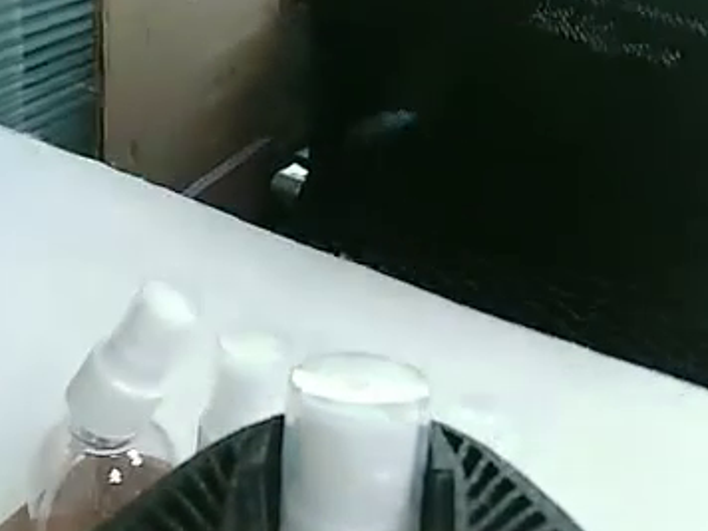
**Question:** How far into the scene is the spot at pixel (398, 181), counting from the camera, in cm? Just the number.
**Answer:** 68.8

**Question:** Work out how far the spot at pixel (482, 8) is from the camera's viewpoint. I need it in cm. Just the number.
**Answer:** 58.6

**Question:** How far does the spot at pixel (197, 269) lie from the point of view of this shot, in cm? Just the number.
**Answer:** 49.2

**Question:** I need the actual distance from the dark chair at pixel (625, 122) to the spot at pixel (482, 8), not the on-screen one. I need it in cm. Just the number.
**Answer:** 11.7

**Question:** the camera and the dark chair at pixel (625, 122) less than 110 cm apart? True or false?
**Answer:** True

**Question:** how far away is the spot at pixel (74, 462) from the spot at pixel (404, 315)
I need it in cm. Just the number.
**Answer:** 26.7

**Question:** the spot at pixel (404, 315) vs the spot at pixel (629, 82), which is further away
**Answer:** spot at pixel (629, 82)

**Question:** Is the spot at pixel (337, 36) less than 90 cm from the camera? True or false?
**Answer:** True

